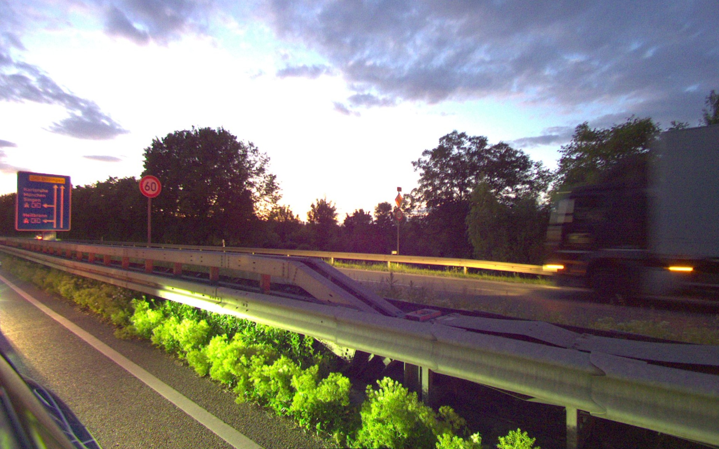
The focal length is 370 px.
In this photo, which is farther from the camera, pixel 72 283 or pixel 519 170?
pixel 519 170

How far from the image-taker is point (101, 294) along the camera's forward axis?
22.0 ft

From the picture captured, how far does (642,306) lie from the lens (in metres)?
8.72

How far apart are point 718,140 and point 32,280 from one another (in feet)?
57.3

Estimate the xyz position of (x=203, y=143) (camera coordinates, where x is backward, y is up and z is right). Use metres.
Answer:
(-34.14, 7.12, -13.71)

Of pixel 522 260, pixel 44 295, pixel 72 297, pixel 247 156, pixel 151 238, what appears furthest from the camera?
pixel 151 238

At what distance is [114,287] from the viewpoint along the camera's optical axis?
7.68 meters

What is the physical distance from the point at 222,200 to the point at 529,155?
26.5 m

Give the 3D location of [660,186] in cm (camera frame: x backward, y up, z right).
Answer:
(-859, 83, 705)

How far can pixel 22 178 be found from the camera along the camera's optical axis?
21017 millimetres

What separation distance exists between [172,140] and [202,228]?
9.71 m

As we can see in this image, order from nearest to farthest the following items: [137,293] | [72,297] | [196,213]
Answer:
[137,293]
[72,297]
[196,213]

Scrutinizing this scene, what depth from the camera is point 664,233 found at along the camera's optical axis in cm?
846

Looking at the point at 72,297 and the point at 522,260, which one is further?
the point at 522,260

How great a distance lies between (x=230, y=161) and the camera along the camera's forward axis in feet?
115

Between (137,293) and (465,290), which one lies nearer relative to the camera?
(137,293)

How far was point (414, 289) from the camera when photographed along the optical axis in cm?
1139

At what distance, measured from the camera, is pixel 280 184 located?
37.1 m

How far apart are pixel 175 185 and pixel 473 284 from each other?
31813 mm

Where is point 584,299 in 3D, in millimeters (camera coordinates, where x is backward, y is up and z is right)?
(-9739, -1934, 6012)

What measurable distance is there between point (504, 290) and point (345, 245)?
2748cm

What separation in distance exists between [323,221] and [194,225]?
1316cm

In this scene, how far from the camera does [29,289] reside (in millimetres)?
9953
